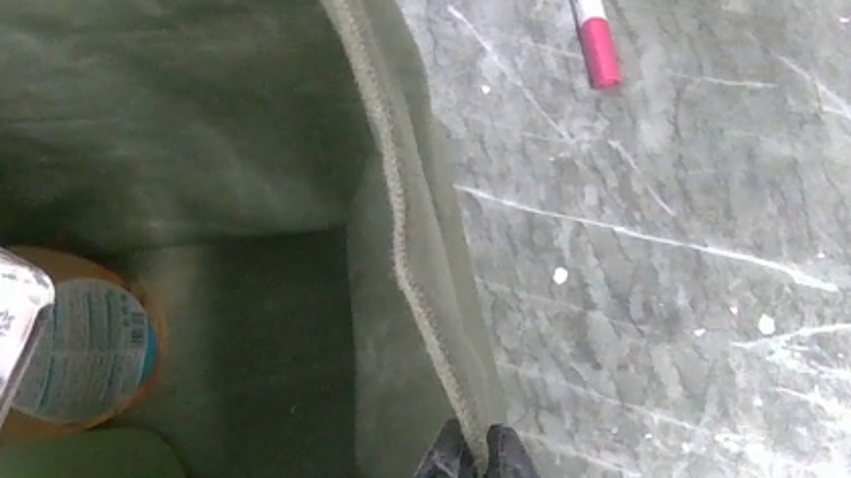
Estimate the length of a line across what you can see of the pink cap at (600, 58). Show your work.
True size ≈ 3.2 cm
Edges: (591, 18), (607, 88)
Apparent size = √((607 − 591)² + (88 − 18)²) = 72 px
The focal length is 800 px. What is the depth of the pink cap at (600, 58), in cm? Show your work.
Distance from the camera = focal length × true size ÷ apparent size = 800 × 3.2 ÷ 72 = 35.6 cm
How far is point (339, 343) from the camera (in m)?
0.396
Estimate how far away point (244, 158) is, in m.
0.326
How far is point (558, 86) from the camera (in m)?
0.374
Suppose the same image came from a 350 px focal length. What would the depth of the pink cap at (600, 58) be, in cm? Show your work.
Distance from the camera = focal length × true size ÷ apparent size = 350 × 3.2 ÷ 72 = 15.6 cm
